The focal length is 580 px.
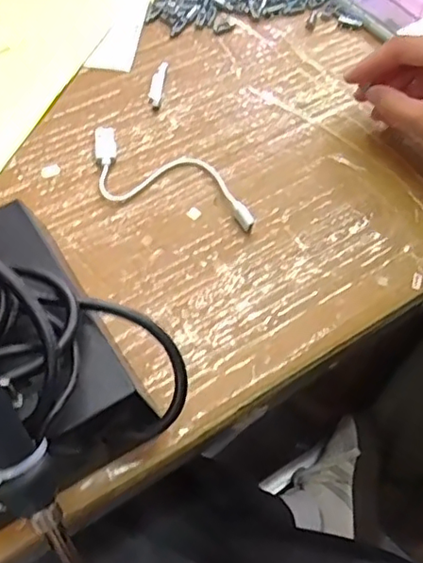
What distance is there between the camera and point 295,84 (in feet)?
1.395

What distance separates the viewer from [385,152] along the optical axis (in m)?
0.399

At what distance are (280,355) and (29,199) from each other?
0.600 ft

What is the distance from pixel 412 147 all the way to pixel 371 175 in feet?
0.116

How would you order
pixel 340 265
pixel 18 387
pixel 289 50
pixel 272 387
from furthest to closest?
pixel 289 50
pixel 340 265
pixel 272 387
pixel 18 387

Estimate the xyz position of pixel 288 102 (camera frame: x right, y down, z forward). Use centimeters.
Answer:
(5.5, -12.8, 41.6)

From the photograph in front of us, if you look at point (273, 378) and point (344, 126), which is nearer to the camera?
point (273, 378)

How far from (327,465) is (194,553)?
410mm

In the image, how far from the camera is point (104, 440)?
26.2 centimetres

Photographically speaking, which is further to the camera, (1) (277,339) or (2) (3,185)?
(2) (3,185)

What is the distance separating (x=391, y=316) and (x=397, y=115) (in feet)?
0.418

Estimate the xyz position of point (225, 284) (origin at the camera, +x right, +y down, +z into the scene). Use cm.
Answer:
(0.8, 0.2, 33.6)

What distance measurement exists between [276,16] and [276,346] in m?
0.285

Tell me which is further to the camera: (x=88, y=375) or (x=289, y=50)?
(x=289, y=50)

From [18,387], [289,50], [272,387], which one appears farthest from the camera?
[289,50]

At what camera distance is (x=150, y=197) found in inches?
14.50

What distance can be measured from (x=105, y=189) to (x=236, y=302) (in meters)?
0.115

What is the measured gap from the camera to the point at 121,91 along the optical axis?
0.421m

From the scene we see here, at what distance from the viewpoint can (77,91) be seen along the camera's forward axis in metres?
0.416

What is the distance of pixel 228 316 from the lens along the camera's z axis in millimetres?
327

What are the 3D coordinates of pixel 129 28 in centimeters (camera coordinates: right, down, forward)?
(-6.5, -19.9, 45.5)

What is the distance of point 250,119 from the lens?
16.02 inches

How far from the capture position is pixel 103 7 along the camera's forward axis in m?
0.464
